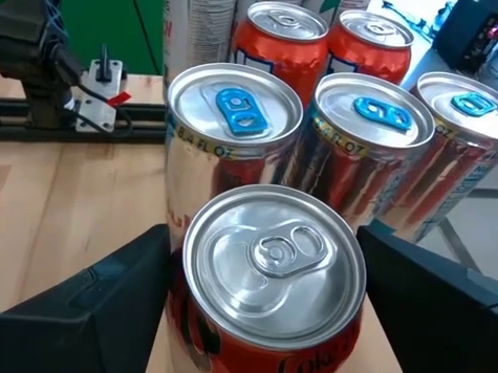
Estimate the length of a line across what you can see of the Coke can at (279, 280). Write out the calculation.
Actual size ≈ 5.6 cm
Endpoints: (172, 280), (365, 280)
Apparent size = 365 − 172 = 193 px
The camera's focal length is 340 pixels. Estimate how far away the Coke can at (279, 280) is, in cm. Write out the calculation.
Depth = focal length × actual size / apparent size = 340 × 5.6 / 193 = 9.9 cm
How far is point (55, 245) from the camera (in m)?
0.374
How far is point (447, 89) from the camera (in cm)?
16.2
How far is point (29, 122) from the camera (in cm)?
46.0
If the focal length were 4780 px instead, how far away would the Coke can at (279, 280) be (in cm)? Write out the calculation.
Depth = focal length × actual size / apparent size = 4780 × 5.6 / 193 = 138.7 cm
